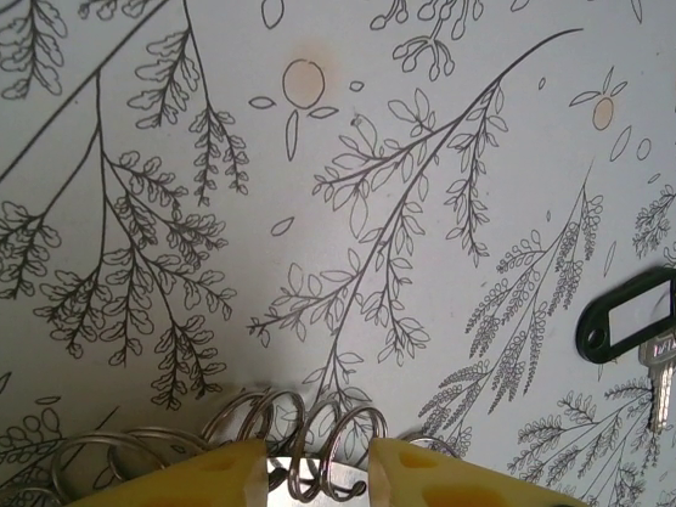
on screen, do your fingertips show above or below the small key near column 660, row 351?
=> below
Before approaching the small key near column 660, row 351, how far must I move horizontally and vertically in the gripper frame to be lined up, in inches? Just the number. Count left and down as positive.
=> -4.9, 0.9
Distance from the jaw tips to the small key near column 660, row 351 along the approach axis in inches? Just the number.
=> 2.8
